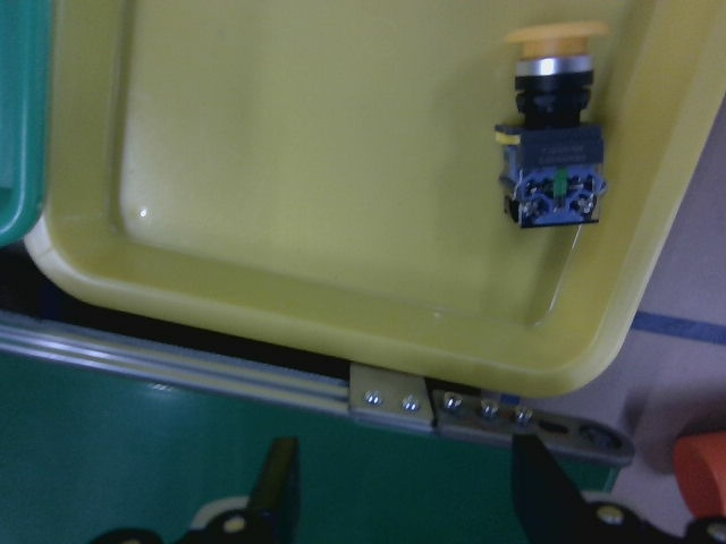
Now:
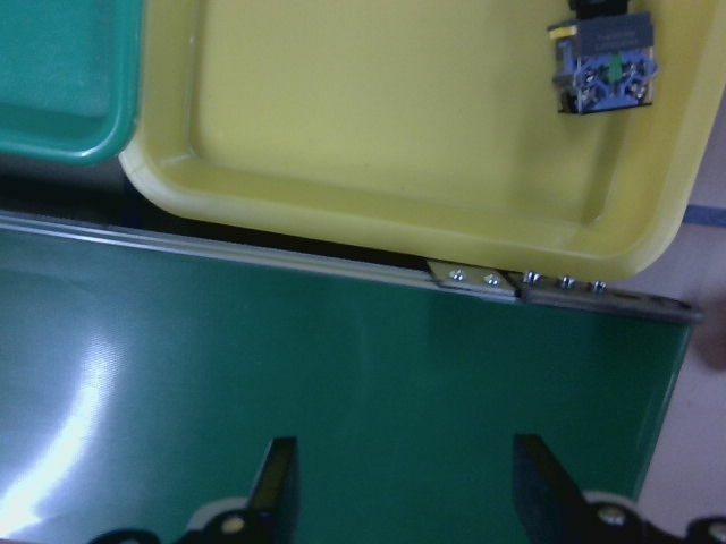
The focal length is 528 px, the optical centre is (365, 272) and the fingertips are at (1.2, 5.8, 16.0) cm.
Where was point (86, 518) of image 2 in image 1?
out of view
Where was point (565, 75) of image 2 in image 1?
[510, 178]
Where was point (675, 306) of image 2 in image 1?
[605, 442]
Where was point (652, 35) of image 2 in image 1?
[602, 151]
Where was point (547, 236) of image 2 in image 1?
[483, 343]
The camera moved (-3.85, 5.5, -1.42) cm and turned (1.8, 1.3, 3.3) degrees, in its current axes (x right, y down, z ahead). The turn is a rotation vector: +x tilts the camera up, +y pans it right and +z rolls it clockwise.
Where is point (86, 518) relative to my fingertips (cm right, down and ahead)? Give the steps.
Match in image 1: out of view, so can't triangulate
Depth ≈ 24.2 cm
Right of the camera = (x - centre x) * depth / focal length = (86 - 365) * 24.2 / 528 = -12.8 cm
Down from the camera = (y - centre y) * depth / focal length = (518 - 272) * 24.2 / 528 = 11.3 cm
From the fingertips = (right, down, depth) - fingertips = (-12.8, 11.3, 24.2) - (1.2, 5.8, 16.0) = (-14.0, 5.5, 8.2) cm
Between the fingers? no
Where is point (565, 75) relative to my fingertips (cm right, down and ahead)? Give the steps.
Match in image 1: (510, 178)
Lens distortion: small
With the camera's turn undone = (510, 178) rotated by (-1.8, -1.3, -3.3) degrees = (491, 188)
Parallax in y = 188 - 75 = 113 px
Pixels from centre = 188 - 272 = -84 px
Depth = (focal length * move down - pixels from centre * move ahead) / parallax = (528 * 5.5 - (-84) * (-1.42)) / 113 = (2904 - 119.28) / 113 = 2784.72 / 113 = 24.6 cm
Right of the camera = (x - centre x) * depth / focal length = (565 - 365) * 24.6 / 528 = 9.3 cm
Down from the camera = (y - centre y) * depth / focal length = (75 - 272) * 24.6 / 528 = -9.2 cm
From the fingertips = (right, down, depth) - fingertips = (9.3, -9.2, 24.6) - (1.2, 5.8, 16.0) = (8.1, -15.0, 8.6) cm
Between the fingers? no
